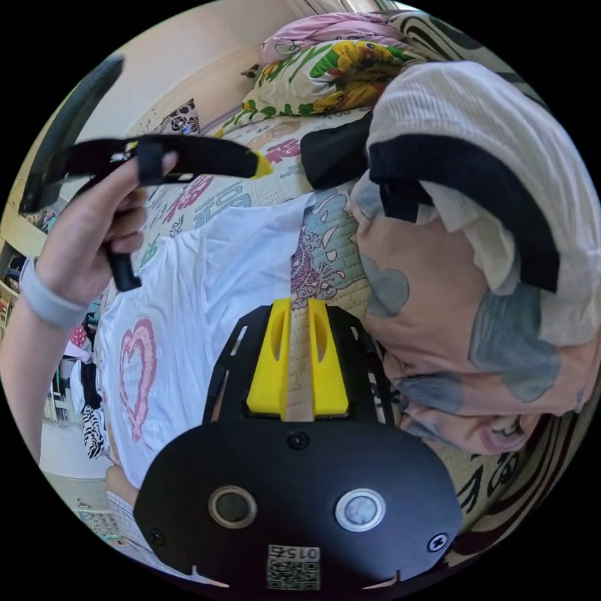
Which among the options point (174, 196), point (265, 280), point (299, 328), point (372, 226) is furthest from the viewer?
point (174, 196)

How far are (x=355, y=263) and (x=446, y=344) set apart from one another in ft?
0.388

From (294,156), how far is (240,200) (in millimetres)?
146

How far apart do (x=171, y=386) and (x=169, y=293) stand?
16.0 cm

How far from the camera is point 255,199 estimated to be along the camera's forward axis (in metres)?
0.261

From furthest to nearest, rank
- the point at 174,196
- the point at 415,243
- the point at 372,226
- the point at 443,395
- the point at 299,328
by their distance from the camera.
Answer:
1. the point at 174,196
2. the point at 299,328
3. the point at 372,226
4. the point at 415,243
5. the point at 443,395

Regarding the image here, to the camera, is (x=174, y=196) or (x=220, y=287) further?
(x=174, y=196)

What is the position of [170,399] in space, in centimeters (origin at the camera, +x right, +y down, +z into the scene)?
(-19.4, 14.2, 20.0)

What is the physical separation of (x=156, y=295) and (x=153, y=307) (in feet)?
0.084

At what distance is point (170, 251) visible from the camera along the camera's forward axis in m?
0.312

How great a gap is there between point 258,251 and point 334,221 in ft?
0.339

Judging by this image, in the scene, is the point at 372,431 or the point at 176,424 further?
the point at 176,424

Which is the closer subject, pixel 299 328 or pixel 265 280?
pixel 299 328

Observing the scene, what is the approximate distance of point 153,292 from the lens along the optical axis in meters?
0.292

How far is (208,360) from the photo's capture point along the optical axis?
193 millimetres

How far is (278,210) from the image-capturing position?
232mm

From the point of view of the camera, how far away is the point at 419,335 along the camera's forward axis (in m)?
0.095

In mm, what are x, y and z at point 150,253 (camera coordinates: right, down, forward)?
(-408, -141, 368)

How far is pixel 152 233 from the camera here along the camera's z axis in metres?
0.422

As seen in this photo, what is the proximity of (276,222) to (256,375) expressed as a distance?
0.690 ft

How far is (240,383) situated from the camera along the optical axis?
6.6 centimetres

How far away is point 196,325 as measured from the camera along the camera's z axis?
0.217m

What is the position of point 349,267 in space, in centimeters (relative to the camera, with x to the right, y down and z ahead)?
(5.2, -3.8, 17.4)
